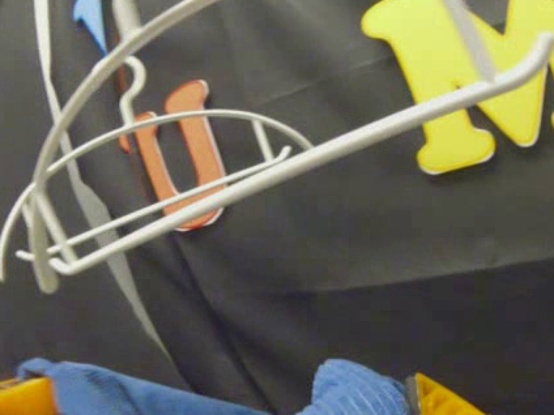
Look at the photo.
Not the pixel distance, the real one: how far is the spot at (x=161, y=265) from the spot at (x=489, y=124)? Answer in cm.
~76.6 centimetres
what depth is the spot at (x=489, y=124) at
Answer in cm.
~48.5 centimetres
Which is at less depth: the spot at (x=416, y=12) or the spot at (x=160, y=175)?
The spot at (x=416, y=12)
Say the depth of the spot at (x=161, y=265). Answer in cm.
~94.8 centimetres
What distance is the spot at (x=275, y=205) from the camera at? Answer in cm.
~71.3 centimetres
